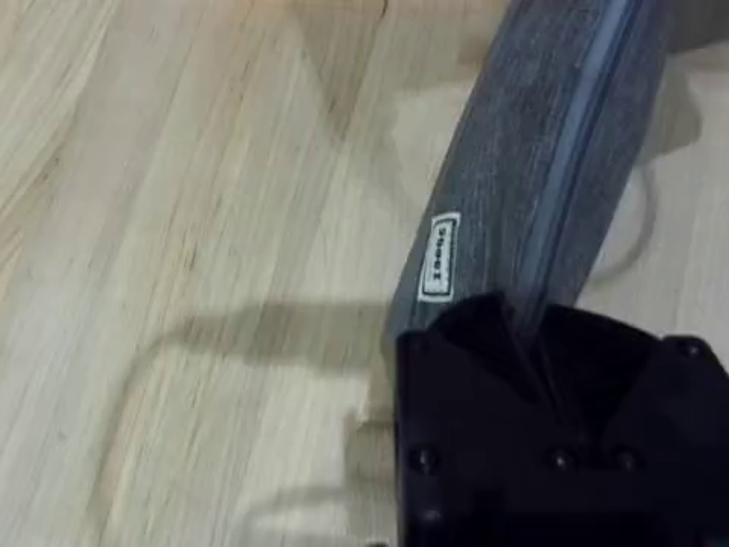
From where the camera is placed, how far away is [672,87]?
287 mm

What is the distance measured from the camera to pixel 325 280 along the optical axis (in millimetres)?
274

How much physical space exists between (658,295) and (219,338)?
0.217 meters

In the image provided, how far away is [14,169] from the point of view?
0.287 metres

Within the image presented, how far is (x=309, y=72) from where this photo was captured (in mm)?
293

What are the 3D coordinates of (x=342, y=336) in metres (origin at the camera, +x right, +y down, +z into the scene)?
(-0.011, 0.031, 0.270)

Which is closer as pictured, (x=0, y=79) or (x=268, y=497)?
(x=268, y=497)

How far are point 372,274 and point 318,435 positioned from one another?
81mm

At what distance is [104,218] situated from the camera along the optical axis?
0.282 m

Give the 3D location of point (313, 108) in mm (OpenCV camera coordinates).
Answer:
(-26, -85, 289)

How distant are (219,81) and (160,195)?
2.65 inches

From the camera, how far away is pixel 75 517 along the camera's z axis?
258 mm

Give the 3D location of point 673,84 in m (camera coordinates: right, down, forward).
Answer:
(0.163, -0.100, 0.288)

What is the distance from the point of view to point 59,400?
26.7 cm

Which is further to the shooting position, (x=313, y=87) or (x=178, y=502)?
(x=313, y=87)

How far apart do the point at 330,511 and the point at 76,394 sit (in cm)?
13.2

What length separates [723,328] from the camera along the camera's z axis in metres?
0.266

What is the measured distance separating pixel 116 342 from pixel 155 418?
4.2cm

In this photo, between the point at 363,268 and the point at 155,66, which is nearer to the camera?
the point at 363,268

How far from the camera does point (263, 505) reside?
0.844ft

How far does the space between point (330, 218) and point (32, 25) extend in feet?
0.624
